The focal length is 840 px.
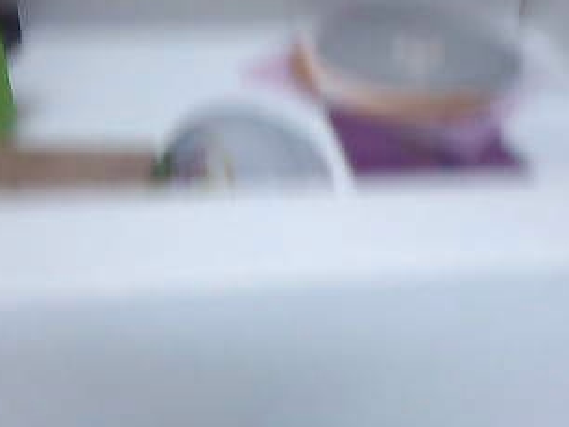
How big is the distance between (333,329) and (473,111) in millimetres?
354

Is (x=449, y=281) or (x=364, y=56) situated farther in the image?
(x=364, y=56)

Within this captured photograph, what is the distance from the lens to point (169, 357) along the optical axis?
3.50 inches

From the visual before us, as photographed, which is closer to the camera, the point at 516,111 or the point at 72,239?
the point at 72,239

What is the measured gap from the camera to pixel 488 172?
0.379 meters

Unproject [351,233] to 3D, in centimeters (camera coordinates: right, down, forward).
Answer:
(0.7, 0.2, 9.1)

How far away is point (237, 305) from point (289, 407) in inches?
0.61

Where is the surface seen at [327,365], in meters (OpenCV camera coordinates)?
(0.005, 0.017, 0.092)

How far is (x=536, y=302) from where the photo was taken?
9.1cm

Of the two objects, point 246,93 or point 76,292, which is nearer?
point 76,292

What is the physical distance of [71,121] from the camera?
393 mm

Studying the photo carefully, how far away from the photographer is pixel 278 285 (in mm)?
86

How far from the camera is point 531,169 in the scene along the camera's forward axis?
0.386m

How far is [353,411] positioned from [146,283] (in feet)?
0.095

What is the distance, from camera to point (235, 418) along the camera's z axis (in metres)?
0.094

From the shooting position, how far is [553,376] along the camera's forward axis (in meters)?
0.097

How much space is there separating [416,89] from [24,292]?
13.87 inches

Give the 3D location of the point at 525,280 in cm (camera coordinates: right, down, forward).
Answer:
(2.6, 0.7, 8.9)

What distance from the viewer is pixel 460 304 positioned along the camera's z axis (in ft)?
0.294

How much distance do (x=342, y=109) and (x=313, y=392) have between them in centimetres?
33.3

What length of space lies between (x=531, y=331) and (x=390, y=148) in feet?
1.004
